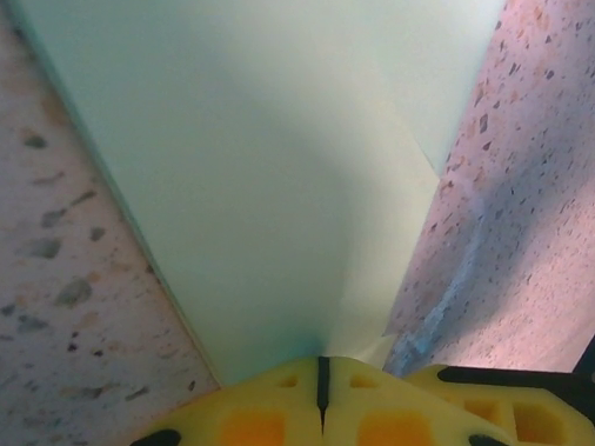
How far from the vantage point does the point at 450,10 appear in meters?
0.071

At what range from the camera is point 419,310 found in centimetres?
12.0

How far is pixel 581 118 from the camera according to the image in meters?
0.138

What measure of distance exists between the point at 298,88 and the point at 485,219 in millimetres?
83

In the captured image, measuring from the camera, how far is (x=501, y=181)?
4.63 inches

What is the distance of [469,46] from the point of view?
0.080 m

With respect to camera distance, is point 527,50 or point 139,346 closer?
point 139,346

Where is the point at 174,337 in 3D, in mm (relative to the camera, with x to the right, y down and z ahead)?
(-17, 16, 65)

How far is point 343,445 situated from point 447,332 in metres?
0.094

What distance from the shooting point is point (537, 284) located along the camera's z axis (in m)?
0.201

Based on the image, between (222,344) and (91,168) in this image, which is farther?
(222,344)

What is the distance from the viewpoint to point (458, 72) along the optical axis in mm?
81

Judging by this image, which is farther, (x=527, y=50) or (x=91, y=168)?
(x=527, y=50)

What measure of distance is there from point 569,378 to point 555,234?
0.286 ft

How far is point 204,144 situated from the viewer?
0.053 m

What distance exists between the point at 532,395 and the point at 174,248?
0.094 metres

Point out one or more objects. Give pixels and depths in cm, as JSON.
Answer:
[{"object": "folded paper", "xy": [271, 141], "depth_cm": 6.0}]

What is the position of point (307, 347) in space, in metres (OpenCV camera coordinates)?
(0.002, 0.024, 0.090)
